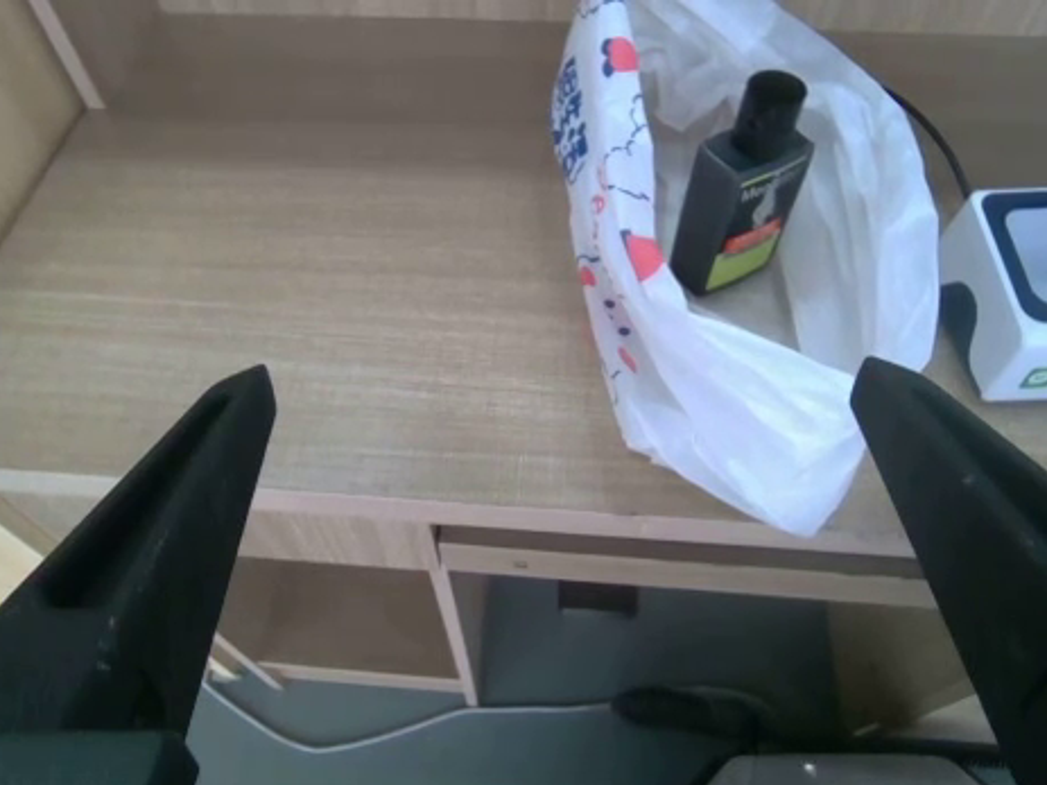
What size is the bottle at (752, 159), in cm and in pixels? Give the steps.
Actual size ≈ 12.3 cm
Opposite edges: (700, 293), (787, 72)
Size in the image = sqrt((787 - 700)^2 + (293 - 72)^2) = 238 px
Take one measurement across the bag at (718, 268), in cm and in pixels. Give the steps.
Actual size ≈ 17.8 cm
Opposite edges: (577, 268), (935, 268)
Size in the image = 935 - 577 = 358 px
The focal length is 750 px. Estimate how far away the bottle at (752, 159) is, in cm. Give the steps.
Depth = focal length * actual size / size in the image = 750 * 12.3 / 238 = 38.8 cm
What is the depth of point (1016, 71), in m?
0.566
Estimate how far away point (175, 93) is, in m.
0.551
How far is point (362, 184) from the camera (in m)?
0.494
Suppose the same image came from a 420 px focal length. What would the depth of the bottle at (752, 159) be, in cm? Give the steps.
Depth = focal length * actual size / size in the image = 420 * 12.3 / 238 = 21.7 cm
